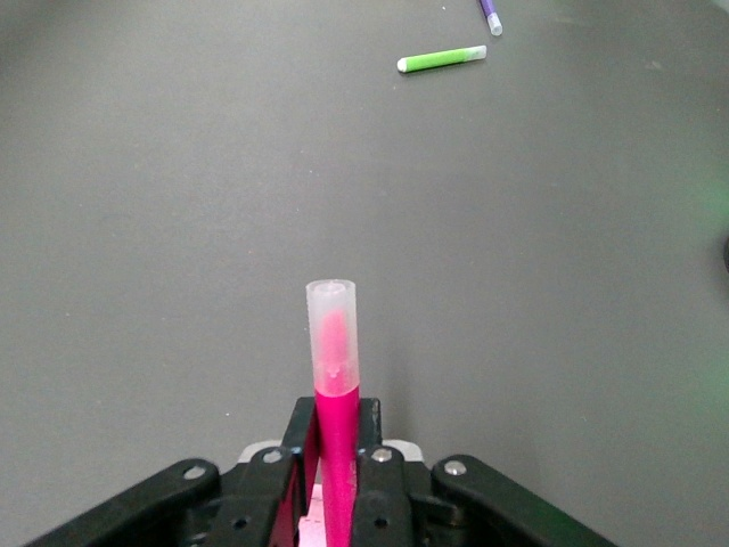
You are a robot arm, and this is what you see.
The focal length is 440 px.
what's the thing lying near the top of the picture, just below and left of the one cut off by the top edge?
it's a green marker with a whitish cap and a white end.
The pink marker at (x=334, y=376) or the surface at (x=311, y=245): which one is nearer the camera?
pink marker at (x=334, y=376)
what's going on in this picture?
a black gripper is holding a bright pink marker upright over a plain grey surface, with a couple of other markers lying farther away.
